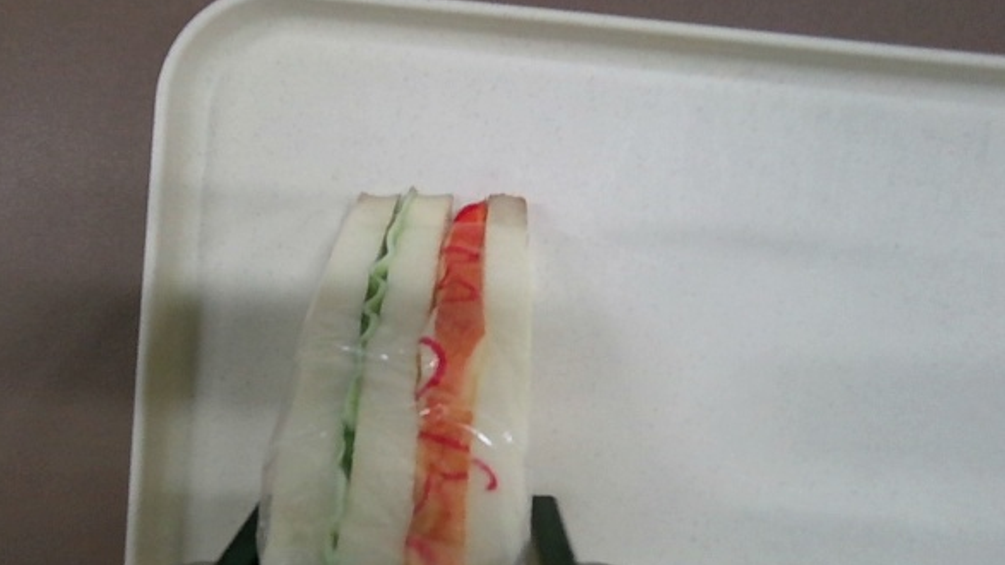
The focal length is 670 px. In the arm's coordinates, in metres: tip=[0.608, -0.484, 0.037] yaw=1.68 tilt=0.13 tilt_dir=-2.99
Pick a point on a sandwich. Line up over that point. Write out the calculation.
Sandwich: at (406, 456)
Spot straight below the gripper: (412, 522)
Gap right in the picture ≈ 0.002 m
Gap up in the picture ≈ 0.026 m
Picture right, in the arm's axes = (cos(yaw), sin(yaw)) = (cos(1.68), sin(1.68)) = (-0.109, 0.994)
Picture up, in the arm's axes = (-sin(yaw), cos(yaw)) = (-0.994, -0.109)
Move = gap right × picture right + gap up × picture up = 0.002 × (-0.109, 0.994) + 0.026 × (-0.994, -0.109) = (-0.026, -0.001) m
Goal = tip + move = (0.608, -0.484) + (-0.026, -0.001) = (0.582, -0.485) m
Length of the move = √((-0.026)² + (-0.001)²) = 0.026 m
Lined up already (within 0.02 m)? 0.026 ≥ 0.02, so no
